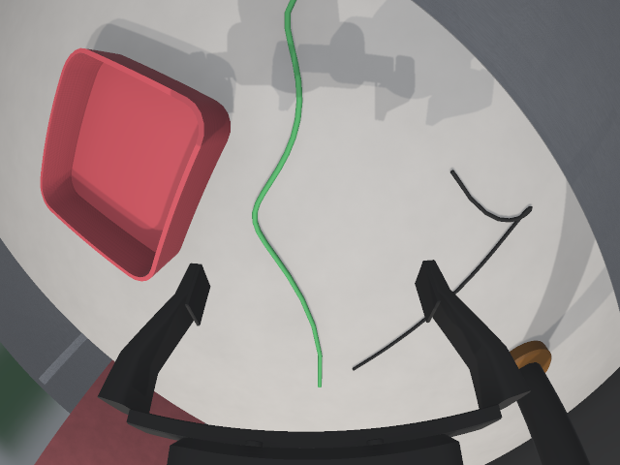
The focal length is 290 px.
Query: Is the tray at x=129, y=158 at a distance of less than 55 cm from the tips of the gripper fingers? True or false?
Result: true
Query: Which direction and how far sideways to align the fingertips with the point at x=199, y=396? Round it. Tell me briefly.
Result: Around 17 cm to the left.
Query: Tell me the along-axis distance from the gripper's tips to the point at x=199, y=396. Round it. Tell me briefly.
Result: Roughly 3 cm.
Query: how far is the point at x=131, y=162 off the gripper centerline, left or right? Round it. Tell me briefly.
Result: 18 cm to the left.
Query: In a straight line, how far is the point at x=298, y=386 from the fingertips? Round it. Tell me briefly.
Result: Approximately 26 cm.
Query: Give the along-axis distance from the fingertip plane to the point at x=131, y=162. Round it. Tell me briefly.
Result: Roughly 14 cm.
